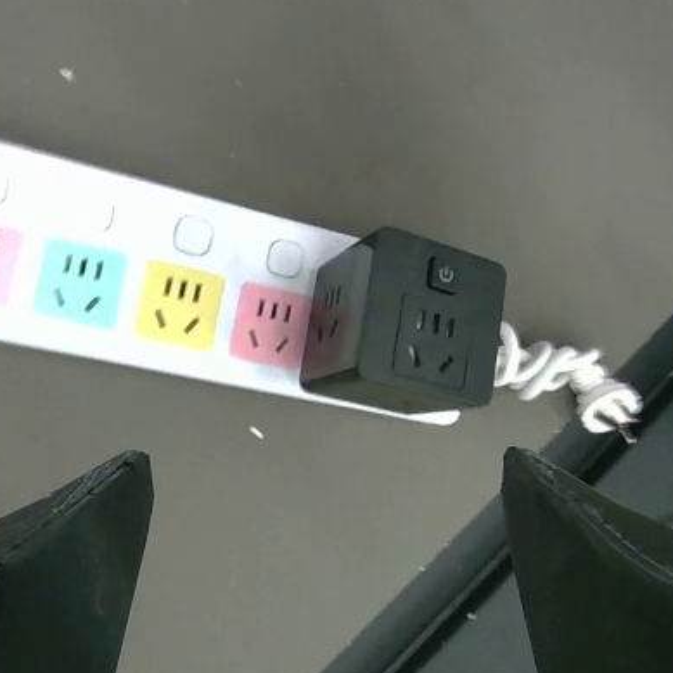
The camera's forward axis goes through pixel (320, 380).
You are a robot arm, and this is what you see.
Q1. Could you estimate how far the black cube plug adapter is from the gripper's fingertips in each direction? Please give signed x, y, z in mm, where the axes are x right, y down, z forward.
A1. (31, -47, 107)

